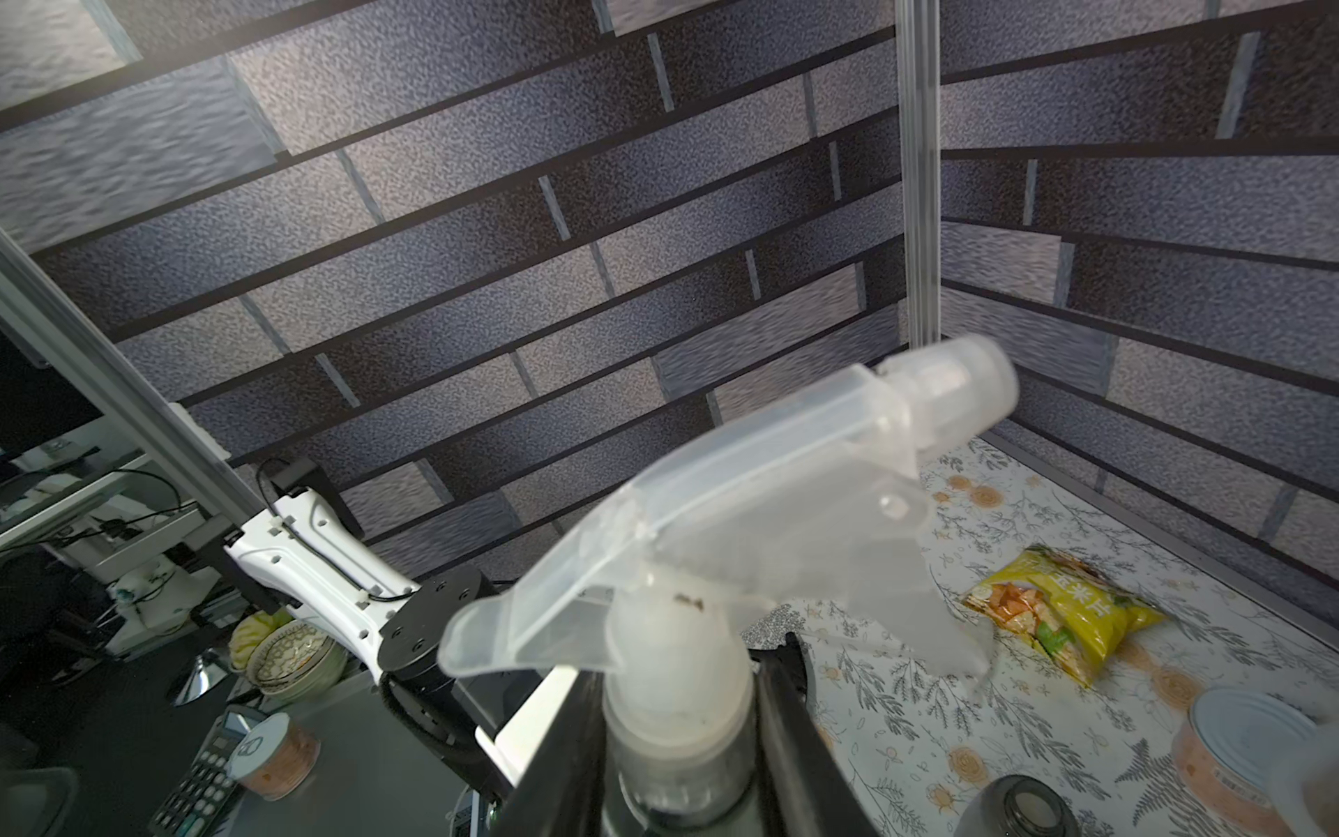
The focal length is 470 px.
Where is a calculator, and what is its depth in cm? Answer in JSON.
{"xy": [201, 778], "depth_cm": 64.6}
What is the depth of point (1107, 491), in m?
0.61
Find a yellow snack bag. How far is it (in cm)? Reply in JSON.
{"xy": [1065, 616], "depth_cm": 47.4}
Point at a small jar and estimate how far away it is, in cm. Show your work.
Location: (271, 754)
Endpoints: (247, 735), (302, 782)
Size in pixels = √((302 - 247)² + (782 - 735)²) = 72 px
Physical size ≈ 9.3 cm
Depth = focal length × physical size / size in pixels = 470 × 9.3 / 72 = 60.7 cm
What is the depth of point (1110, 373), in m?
0.56
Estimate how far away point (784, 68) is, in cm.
58.2
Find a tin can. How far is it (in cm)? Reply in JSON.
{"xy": [1225, 762], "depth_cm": 34.5}
